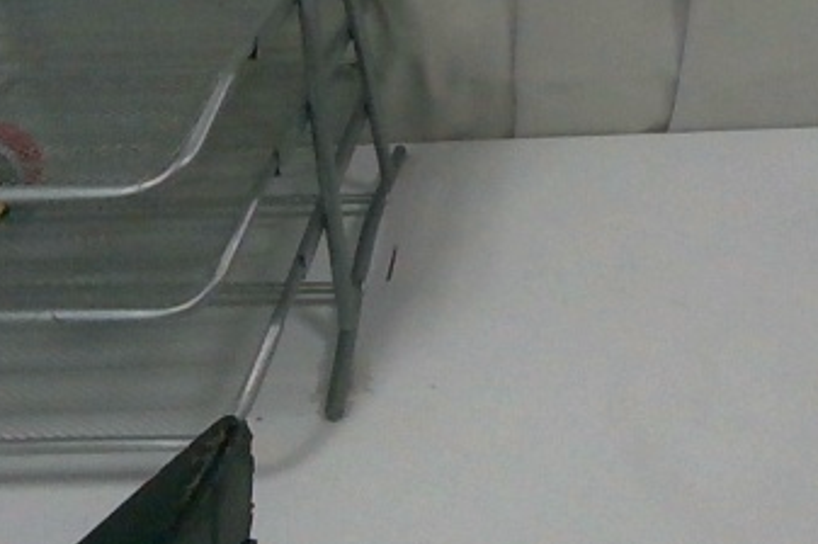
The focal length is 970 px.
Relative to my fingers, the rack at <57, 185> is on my left.
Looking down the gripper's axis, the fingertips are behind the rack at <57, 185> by twenty-four centimetres.
